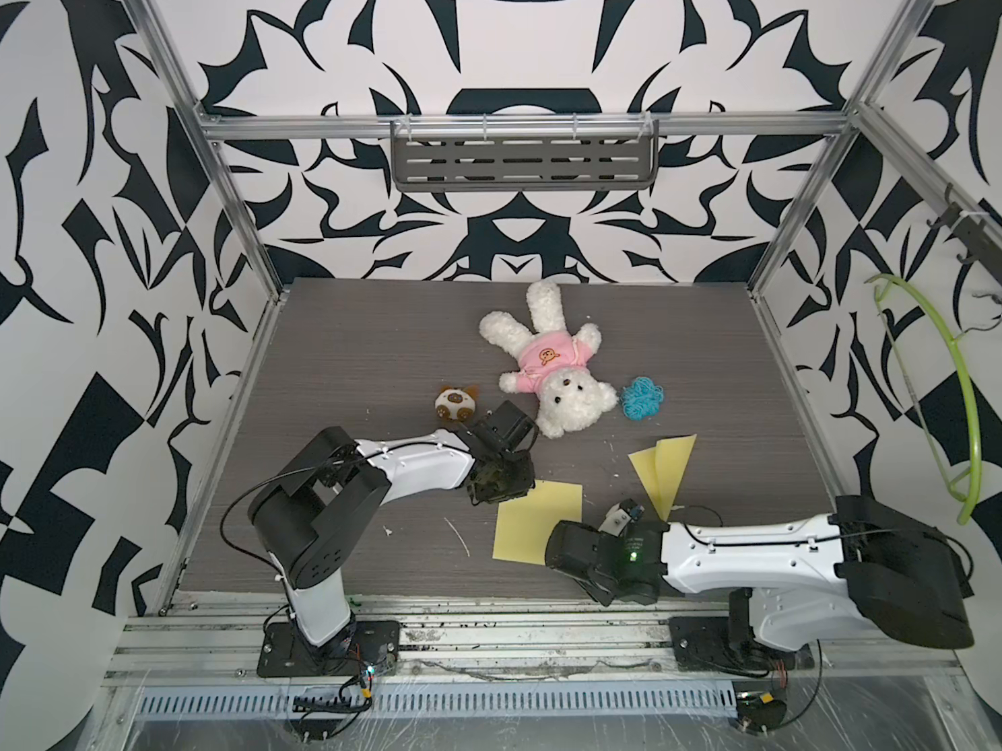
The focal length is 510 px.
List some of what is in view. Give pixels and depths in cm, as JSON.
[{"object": "teal yarn bundle", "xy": [642, 400], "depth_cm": 100.0}, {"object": "green clothes hanger", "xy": [951, 488], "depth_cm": 68.9}, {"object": "white slotted cable duct", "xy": [561, 698], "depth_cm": 71.7}, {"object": "grey perforated metal shelf", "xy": [483, 153], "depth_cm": 95.5}]
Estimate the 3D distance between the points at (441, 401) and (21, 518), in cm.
60.2
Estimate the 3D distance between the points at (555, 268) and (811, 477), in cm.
67.5
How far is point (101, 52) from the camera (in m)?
0.76
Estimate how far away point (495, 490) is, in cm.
80.0
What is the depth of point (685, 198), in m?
1.10
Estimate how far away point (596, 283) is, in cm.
126.8
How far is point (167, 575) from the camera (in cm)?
85.9
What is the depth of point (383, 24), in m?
0.82
